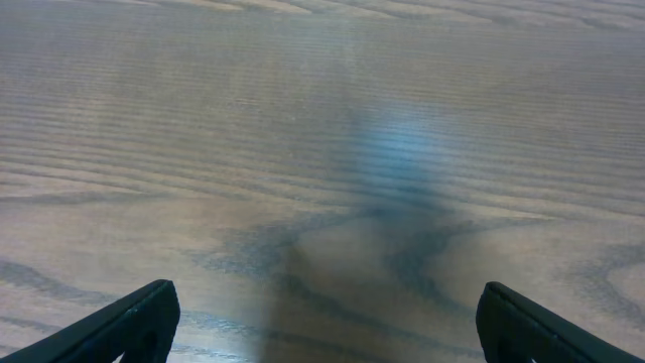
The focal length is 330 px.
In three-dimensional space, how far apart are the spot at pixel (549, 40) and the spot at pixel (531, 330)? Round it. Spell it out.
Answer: twelve inches
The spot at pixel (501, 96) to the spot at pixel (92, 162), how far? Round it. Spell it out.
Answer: twelve inches
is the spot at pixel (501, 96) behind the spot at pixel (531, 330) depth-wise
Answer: yes
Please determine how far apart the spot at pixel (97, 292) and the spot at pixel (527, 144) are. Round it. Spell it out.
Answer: twelve inches
